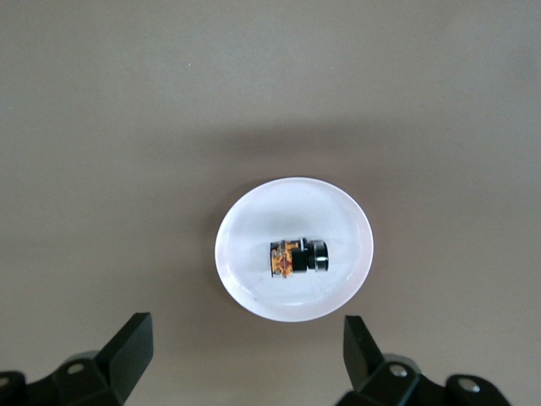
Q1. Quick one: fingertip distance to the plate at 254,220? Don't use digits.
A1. twenty-three centimetres

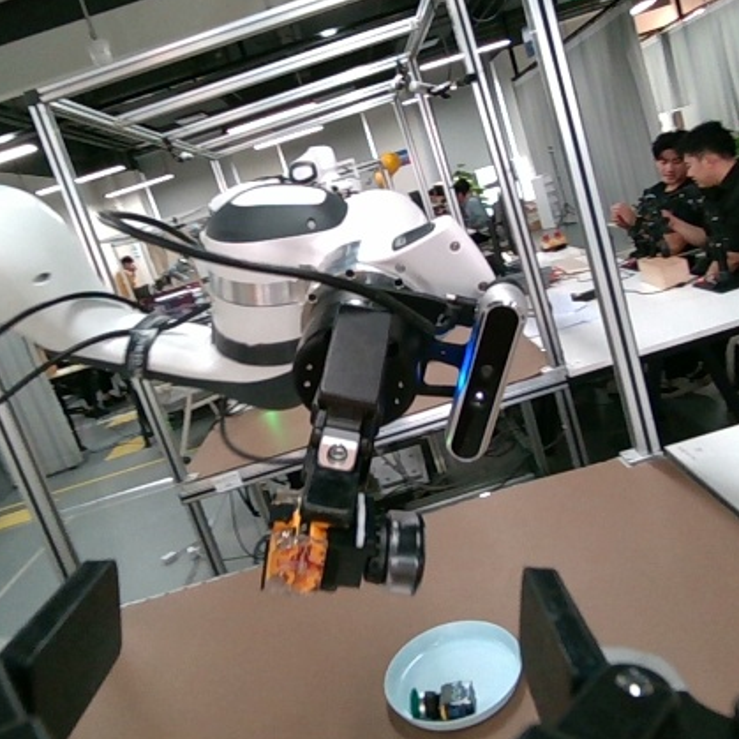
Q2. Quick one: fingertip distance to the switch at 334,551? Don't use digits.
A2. twenty-eight centimetres

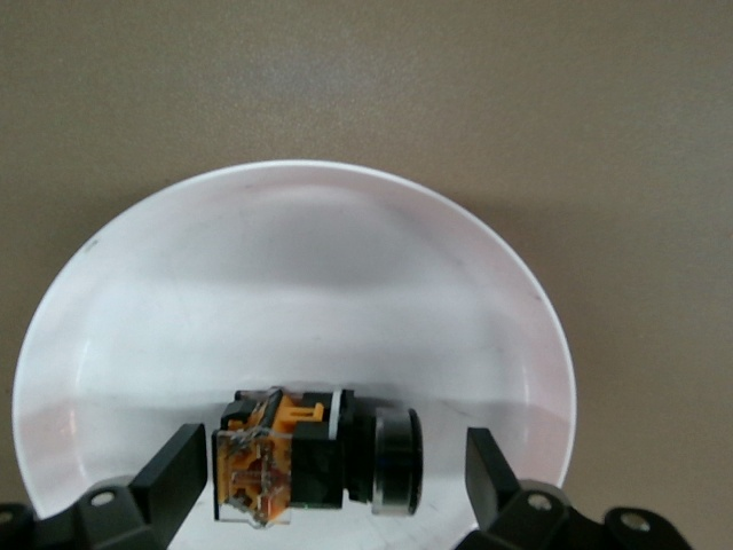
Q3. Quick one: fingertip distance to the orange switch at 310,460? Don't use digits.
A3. three centimetres

